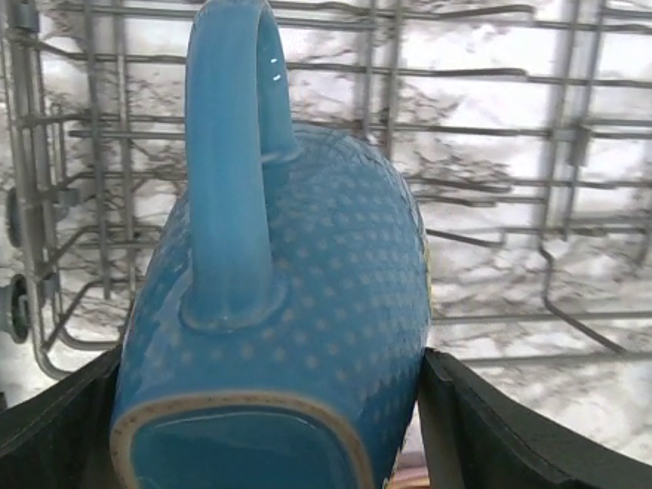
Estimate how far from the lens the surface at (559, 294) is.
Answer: 0.379 m
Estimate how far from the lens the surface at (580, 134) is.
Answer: 0.350 m
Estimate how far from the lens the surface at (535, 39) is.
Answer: 0.337 m
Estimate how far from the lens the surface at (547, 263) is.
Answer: 0.360 m
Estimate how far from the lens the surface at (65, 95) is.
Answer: 0.294 m
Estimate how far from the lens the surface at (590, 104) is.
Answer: 0.349 m
